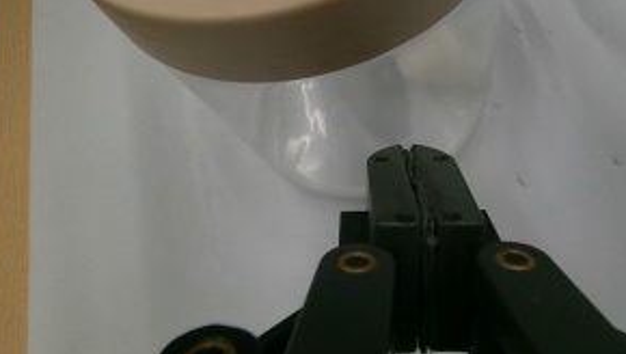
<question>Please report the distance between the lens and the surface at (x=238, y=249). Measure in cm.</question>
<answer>15.0 cm</answer>
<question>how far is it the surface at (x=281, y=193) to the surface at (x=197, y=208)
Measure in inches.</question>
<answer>1.1 in</answer>
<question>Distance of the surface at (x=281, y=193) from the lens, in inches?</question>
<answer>6.0 in</answer>
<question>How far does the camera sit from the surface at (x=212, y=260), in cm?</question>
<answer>15.2 cm</answer>
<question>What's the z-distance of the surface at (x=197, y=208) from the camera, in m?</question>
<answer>0.159 m</answer>
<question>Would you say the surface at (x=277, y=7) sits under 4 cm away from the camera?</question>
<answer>no</answer>
